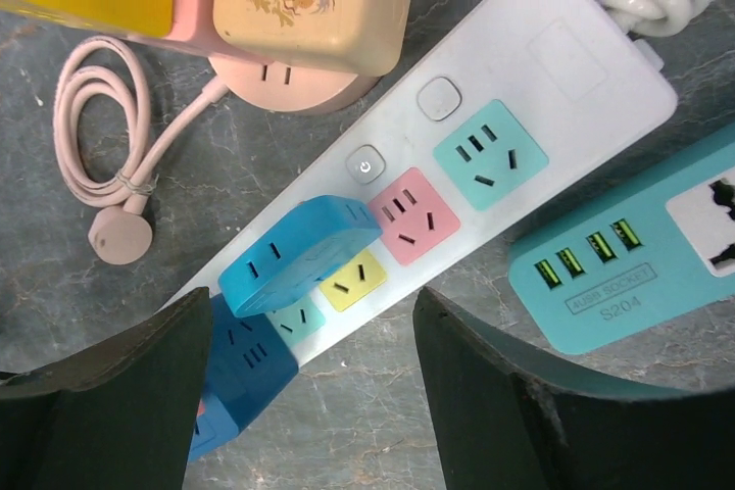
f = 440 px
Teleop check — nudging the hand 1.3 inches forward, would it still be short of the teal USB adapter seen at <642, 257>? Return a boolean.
false
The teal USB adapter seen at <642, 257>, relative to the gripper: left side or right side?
right
